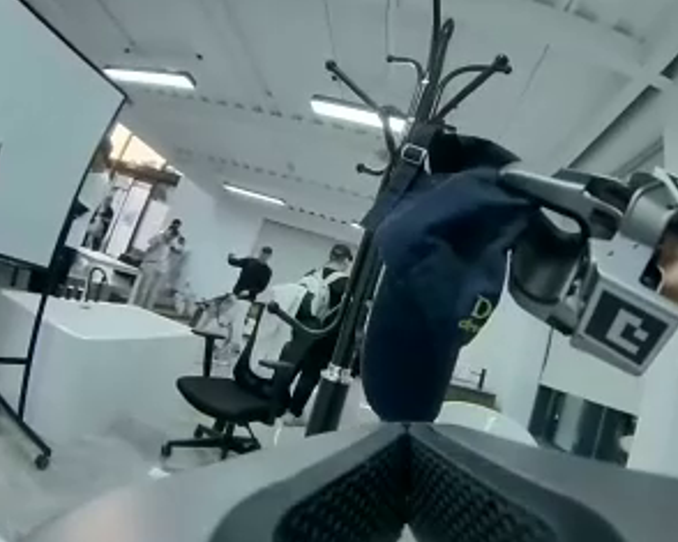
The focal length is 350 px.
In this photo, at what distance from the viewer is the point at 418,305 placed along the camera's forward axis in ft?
0.804

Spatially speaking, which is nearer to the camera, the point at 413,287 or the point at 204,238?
the point at 413,287

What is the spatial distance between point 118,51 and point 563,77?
176.40 inches

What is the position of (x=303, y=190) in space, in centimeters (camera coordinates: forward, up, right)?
(485.1, 112.8, -51.7)

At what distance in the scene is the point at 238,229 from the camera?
5039 millimetres

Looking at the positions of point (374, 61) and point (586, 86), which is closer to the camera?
point (586, 86)

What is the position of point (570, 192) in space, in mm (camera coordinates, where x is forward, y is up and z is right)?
(225, 59, 176)

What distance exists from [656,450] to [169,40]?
468.9 centimetres

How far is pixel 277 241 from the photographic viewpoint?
16.143 feet

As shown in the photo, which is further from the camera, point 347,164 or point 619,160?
point 347,164

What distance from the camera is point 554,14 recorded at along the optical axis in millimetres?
1416

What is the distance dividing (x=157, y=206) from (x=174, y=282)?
123.3 cm

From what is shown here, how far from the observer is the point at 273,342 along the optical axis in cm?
230.6

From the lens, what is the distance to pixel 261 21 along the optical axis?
2.388 meters

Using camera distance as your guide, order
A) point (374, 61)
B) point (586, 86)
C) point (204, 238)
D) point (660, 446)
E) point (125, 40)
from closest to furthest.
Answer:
point (660, 446) < point (586, 86) < point (374, 61) < point (125, 40) < point (204, 238)

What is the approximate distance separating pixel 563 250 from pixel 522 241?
0.034m

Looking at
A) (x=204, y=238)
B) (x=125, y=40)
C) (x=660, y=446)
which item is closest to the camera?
(x=660, y=446)

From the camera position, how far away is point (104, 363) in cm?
181.6

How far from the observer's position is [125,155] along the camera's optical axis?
5.197 m

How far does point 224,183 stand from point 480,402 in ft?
14.427

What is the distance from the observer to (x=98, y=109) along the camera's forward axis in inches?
55.74

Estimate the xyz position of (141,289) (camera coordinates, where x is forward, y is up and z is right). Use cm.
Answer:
(490.5, -28.9, -287.6)

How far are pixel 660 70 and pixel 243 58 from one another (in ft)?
10.815
